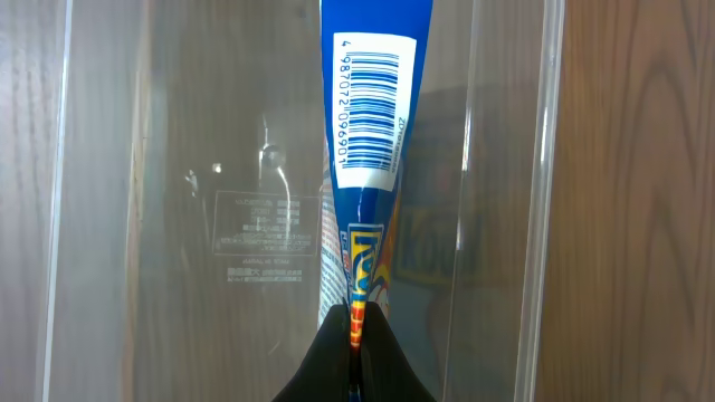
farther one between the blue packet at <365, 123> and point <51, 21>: point <51, 21>
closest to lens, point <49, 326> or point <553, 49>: point <49, 326>
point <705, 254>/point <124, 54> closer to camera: point <124, 54>
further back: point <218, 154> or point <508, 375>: point <508, 375>
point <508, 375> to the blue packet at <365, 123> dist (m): 0.213
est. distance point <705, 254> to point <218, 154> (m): 0.362
